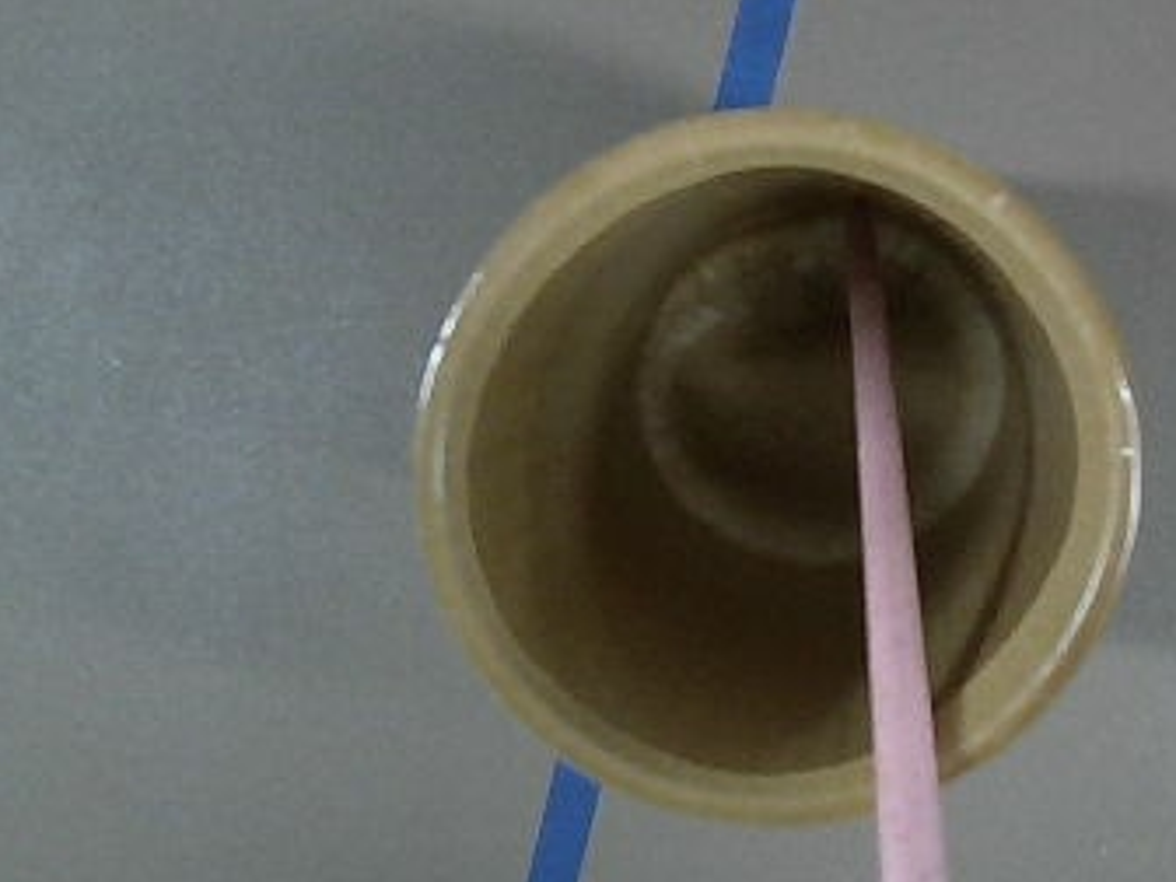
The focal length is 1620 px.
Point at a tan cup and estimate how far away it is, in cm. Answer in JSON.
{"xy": [491, 631], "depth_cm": 18.8}
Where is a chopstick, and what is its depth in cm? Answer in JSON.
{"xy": [911, 873], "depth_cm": 15.8}
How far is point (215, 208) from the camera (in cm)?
31.4
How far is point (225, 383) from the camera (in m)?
0.32
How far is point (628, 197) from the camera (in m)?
0.18
